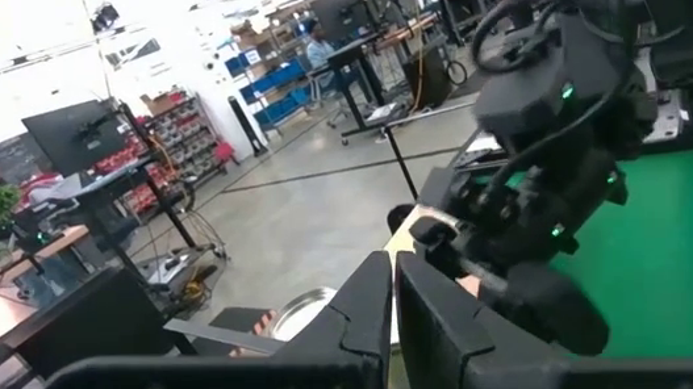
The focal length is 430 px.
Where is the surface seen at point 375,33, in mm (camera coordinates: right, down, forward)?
(311, -1730, 4565)

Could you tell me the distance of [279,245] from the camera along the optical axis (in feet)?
10.865

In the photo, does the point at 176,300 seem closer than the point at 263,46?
Yes

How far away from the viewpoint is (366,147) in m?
4.618

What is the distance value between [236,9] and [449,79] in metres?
3.055

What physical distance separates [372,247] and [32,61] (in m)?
4.349

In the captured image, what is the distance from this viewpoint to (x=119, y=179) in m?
3.180

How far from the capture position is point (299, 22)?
5611mm

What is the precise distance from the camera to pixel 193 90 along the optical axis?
5.661m

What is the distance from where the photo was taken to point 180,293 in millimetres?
3114

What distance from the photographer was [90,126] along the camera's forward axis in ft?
10.751

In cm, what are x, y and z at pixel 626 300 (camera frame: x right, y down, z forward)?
(26.9, 10.2, 40.1)

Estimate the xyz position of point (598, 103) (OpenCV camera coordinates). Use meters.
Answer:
(0.173, -0.062, 0.286)

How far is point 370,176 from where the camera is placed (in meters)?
3.783

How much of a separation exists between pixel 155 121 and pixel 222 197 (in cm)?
130.8

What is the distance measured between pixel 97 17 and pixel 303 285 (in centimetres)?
439.8

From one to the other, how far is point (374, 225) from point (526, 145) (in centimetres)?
260.3

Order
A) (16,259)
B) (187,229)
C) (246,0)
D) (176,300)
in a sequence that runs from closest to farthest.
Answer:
(16,259) → (176,300) → (187,229) → (246,0)

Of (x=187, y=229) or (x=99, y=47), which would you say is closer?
(x=187, y=229)

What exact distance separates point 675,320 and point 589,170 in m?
0.180

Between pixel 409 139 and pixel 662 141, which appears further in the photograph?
pixel 409 139

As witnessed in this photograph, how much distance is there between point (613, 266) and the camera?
0.445 m

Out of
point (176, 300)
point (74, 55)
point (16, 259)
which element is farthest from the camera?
point (74, 55)
